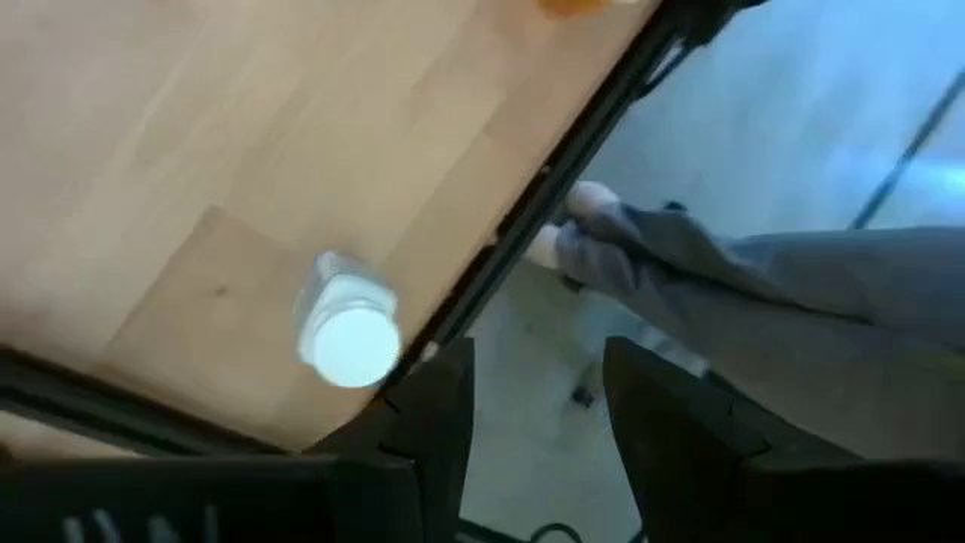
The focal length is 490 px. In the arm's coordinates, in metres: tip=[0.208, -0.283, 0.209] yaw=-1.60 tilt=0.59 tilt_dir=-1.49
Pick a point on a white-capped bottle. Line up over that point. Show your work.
White-capped bottle: at (350, 326)
Spot straight below the gripper: (303, 224)
Offset right in the picture ≈ -0.003 m
Offset up in the picture ≈ -0.034 m
Picture right, in the arm's axes = (cos(yaw), sin(yaw)) = (cos(-1.60), sin(-1.60)) = (-0.029, -1.000)
Picture up, in the arm's axes = (-sin(yaw), cos(yaw)) = (1.000, -0.029)
Move = offset right × picture right + offset up × picture up = -0.003 × (-0.029, -1.000) + (-0.034) × (1.000, -0.029) = (-0.034, 0.004) m
Target = tip + move = (0.208, -0.283) + (-0.034, 0.004) = (0.174, -0.279) m
Distance to move = √((-0.034)² + 0.004²) = 0.034 m
Lined up to begin with (within 0.02 m)? 0.034 ≥ 0.02, so no
